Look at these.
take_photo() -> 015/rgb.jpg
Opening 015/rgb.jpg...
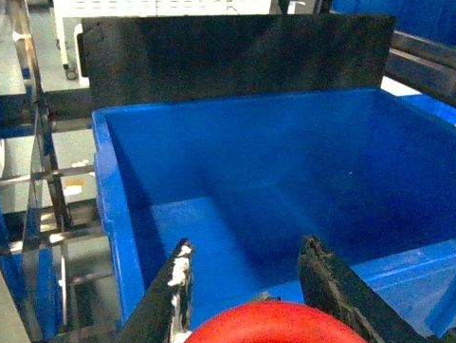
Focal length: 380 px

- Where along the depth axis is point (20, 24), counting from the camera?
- 799 millimetres
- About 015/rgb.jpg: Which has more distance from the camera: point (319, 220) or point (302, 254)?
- point (319, 220)
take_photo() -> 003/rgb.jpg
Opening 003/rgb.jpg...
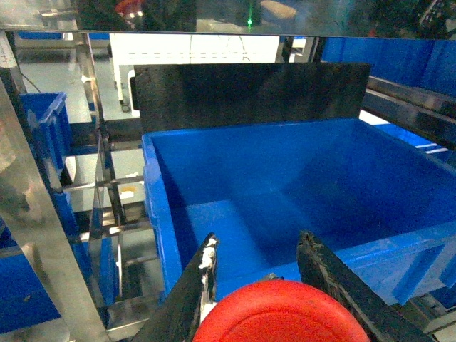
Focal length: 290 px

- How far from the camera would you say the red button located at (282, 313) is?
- 61 millimetres
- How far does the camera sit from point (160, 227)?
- 307 millimetres
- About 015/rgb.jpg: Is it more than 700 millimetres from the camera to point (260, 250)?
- no
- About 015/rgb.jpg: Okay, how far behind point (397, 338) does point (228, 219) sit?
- 522 millimetres
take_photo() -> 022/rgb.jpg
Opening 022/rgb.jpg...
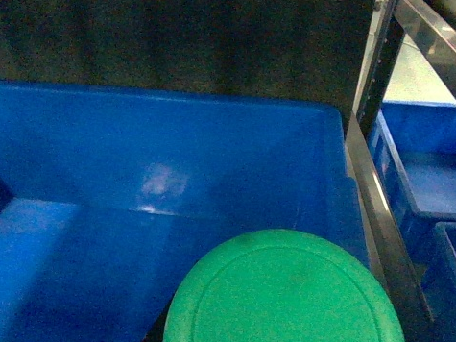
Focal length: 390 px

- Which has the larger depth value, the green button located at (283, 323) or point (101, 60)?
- point (101, 60)
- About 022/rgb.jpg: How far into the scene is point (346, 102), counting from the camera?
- 379 millimetres
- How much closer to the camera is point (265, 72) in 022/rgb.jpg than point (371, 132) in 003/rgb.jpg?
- 228 millimetres
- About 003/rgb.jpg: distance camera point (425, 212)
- 504 millimetres
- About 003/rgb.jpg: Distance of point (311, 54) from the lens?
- 978 millimetres
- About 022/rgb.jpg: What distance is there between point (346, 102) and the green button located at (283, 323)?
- 344 millimetres
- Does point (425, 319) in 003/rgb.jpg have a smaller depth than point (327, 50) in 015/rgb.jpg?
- no
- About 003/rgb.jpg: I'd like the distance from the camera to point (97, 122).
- 889 millimetres
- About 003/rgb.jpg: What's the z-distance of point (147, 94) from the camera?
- 482 millimetres
